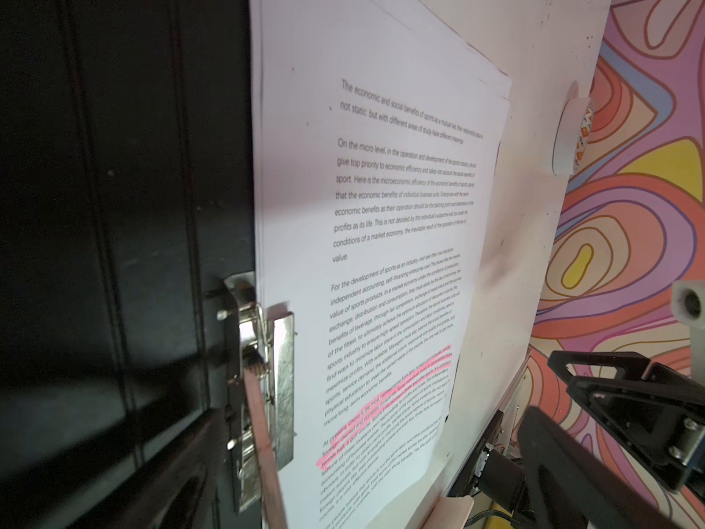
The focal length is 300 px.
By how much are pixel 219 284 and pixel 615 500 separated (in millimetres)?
112

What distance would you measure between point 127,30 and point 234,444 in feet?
0.411

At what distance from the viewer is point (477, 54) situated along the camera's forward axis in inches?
7.09

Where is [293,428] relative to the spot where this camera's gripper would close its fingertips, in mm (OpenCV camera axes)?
(-31, 22, 46)

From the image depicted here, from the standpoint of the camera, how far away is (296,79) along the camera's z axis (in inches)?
3.91

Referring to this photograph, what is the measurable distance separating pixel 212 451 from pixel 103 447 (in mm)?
29

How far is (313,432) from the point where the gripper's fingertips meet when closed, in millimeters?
70

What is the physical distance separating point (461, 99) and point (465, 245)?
0.103 m

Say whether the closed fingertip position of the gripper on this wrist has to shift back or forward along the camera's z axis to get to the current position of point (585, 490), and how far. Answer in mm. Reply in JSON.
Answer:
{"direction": "back", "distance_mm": 30}

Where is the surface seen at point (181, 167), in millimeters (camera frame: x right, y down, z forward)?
(-46, -25, 83)

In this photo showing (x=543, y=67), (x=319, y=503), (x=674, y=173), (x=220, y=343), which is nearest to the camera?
(x=220, y=343)

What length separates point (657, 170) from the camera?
0.470 metres

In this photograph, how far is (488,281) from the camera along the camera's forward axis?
0.306 m

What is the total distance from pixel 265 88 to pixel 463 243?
0.185 meters

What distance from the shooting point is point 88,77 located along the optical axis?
6.6 centimetres

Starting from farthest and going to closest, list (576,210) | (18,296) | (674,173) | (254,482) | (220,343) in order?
(576,210) > (674,173) > (254,482) > (220,343) > (18,296)

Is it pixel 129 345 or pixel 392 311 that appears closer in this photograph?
pixel 129 345

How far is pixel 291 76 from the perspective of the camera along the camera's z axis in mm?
98

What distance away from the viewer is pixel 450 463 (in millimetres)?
376

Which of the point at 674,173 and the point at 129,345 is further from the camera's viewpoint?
the point at 674,173

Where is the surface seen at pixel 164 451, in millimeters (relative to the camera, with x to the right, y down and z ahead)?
(-47, 44, 77)

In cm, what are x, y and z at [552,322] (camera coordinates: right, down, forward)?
(44.3, 12.0, 63.1)

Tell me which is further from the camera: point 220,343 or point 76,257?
point 220,343

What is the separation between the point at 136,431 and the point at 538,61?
36.4 centimetres

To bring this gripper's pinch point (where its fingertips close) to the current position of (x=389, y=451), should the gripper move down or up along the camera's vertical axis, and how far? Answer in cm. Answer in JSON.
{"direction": "down", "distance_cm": 8.4}

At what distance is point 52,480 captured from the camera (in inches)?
3.16

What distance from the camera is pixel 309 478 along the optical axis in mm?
160
